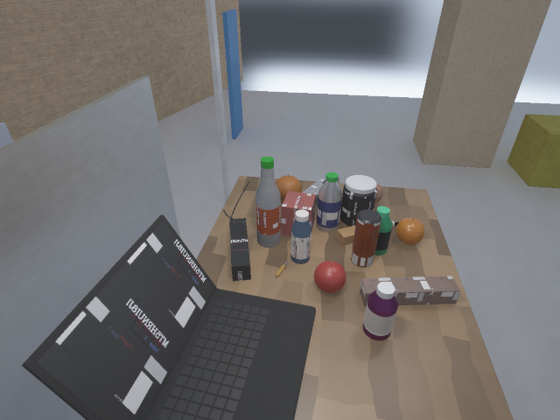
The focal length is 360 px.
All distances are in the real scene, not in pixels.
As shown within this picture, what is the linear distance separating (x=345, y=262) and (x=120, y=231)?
62.8cm

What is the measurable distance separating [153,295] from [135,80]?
70.2 centimetres

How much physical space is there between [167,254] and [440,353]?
53.6 centimetres

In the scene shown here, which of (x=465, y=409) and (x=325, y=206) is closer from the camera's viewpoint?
(x=465, y=409)

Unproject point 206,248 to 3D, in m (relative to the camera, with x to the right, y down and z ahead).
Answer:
(-0.187, 0.096, 0.898)

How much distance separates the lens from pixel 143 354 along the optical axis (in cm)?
56.5

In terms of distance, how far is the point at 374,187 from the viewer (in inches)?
35.88

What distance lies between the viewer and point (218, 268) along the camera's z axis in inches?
32.93

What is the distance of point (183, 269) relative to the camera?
27.34 inches

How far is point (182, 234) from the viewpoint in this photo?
2.358m

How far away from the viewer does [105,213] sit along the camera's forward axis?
36.53 inches

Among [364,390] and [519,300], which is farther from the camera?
[519,300]

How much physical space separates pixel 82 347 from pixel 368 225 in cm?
56.2

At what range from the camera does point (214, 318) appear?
699 millimetres

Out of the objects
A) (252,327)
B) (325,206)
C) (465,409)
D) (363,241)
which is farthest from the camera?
(325,206)

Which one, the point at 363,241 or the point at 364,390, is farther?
the point at 363,241

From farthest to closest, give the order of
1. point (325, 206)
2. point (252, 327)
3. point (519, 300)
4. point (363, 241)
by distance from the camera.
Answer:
point (519, 300)
point (325, 206)
point (363, 241)
point (252, 327)

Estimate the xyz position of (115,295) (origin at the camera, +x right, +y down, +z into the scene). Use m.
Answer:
(-0.255, 0.132, 0.551)

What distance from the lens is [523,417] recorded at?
138.6cm

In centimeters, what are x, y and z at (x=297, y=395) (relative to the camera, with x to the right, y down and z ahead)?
(2.7, 29.9, 57.2)

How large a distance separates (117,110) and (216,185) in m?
1.951

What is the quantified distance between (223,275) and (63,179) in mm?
404

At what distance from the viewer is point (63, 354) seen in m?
0.463
